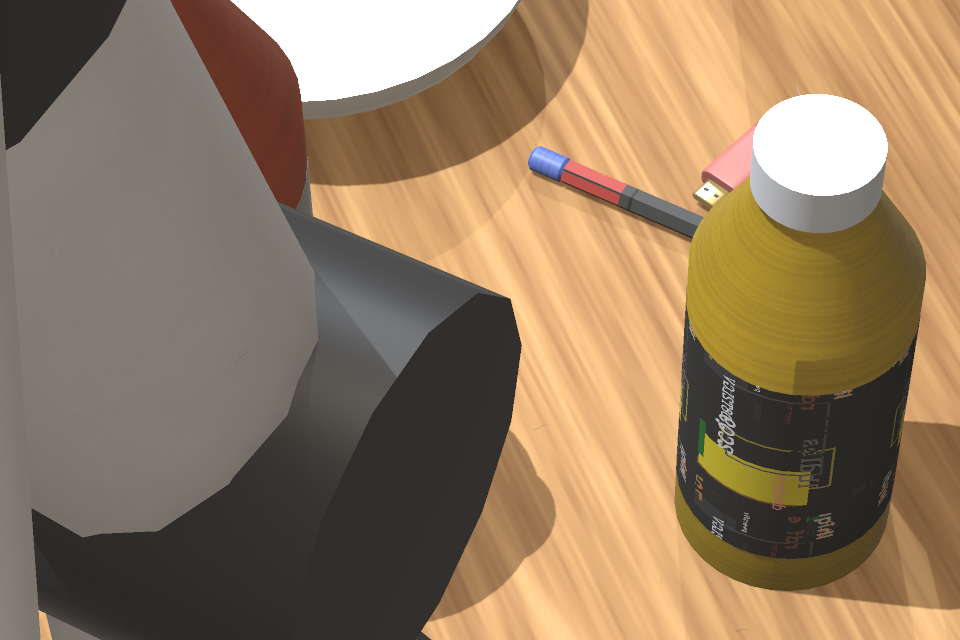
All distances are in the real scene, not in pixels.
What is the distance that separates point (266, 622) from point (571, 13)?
1.288 feet

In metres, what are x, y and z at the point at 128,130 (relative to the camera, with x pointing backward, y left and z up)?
(-0.442, 0.051, 0.027)

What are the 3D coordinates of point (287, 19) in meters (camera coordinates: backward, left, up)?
(-0.900, 0.056, 0.088)

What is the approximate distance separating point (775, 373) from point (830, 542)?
0.241 feet

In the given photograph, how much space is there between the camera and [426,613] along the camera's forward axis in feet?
2.018

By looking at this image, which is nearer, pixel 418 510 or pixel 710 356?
pixel 418 510

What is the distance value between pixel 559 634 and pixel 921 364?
12.9 cm

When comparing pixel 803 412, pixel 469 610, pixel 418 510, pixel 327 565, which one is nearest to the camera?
pixel 327 565

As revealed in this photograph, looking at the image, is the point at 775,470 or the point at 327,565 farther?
the point at 775,470

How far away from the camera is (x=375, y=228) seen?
33.73 inches

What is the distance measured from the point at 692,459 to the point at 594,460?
0.050 meters

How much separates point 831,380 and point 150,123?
0.967ft

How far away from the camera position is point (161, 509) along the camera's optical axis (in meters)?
0.542

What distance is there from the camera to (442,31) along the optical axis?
89.3 centimetres

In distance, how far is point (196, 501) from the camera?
1.785 ft

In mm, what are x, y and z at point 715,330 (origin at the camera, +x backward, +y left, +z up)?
(-714, -55, -2)

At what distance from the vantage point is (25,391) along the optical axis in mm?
486

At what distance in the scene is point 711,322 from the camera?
713mm

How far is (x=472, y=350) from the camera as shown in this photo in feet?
1.894

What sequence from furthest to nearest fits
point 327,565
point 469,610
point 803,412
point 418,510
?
1. point 469,610
2. point 803,412
3. point 418,510
4. point 327,565

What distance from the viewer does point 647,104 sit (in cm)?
88.3

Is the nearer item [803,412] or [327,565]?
[327,565]

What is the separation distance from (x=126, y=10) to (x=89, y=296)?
51 mm
